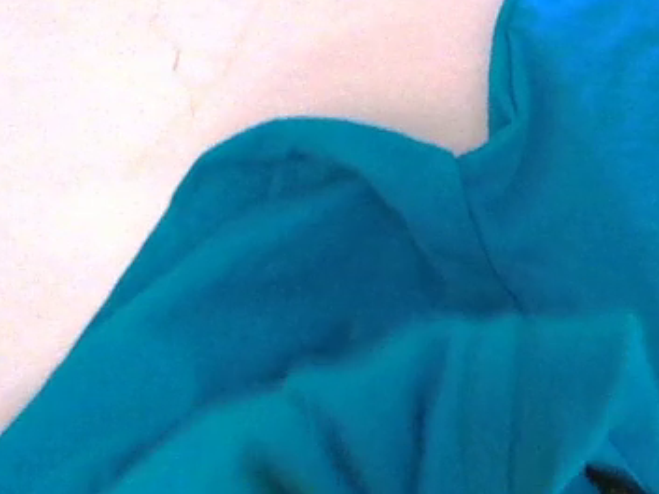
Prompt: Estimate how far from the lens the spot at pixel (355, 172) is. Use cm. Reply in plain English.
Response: The depth of the spot at pixel (355, 172) is 17.3 cm.

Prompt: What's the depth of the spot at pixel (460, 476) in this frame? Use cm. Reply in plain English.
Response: The spot at pixel (460, 476) appears at a camera distance of 9.4 cm.

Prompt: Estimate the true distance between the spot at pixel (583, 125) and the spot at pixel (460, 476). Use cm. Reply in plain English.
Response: The spot at pixel (583, 125) and the spot at pixel (460, 476) sit about 9.6 cm from each other.

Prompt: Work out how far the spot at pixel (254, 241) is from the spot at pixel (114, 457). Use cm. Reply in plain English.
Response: The actual distance between the spot at pixel (254, 241) and the spot at pixel (114, 457) is close to 6.3 cm.

